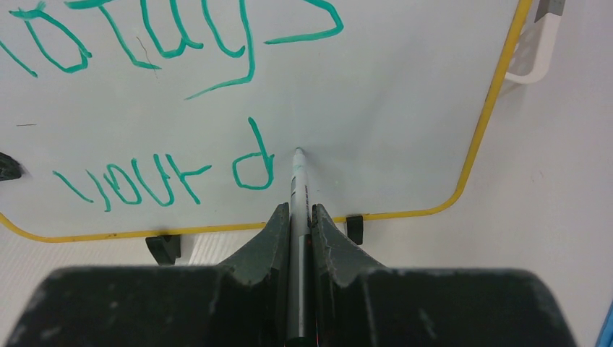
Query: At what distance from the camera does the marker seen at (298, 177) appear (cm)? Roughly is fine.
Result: about 17 cm
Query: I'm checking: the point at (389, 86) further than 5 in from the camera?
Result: yes
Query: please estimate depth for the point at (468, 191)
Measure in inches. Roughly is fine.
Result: about 11 in
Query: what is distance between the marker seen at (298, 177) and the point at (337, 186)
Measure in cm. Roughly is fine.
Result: about 6 cm
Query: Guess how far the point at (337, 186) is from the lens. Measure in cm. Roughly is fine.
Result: about 23 cm
